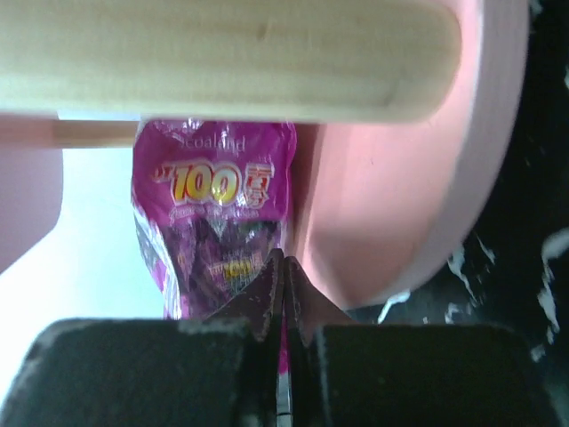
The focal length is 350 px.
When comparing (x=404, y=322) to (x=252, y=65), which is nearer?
(x=252, y=65)

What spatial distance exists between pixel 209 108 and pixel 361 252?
74mm

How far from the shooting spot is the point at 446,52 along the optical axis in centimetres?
7.6

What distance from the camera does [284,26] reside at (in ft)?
0.20

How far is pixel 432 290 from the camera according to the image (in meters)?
0.13

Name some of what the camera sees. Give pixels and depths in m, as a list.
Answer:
- purple candy bag (214,231): 0.155 m

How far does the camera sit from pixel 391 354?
1.25 inches

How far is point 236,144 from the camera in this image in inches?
6.18

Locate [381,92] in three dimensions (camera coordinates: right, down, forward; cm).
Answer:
(2.1, -2.7, 7.6)

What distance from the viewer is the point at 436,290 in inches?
5.00

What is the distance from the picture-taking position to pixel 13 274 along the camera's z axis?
52.4cm

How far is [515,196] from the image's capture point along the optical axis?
0.10 m

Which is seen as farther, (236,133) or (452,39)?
(236,133)

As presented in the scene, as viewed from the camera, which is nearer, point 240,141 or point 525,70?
point 525,70

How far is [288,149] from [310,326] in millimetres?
96

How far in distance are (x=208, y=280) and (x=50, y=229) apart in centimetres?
23.5

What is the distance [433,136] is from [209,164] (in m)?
0.10

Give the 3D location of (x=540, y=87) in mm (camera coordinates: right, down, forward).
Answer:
(65, -33, 89)
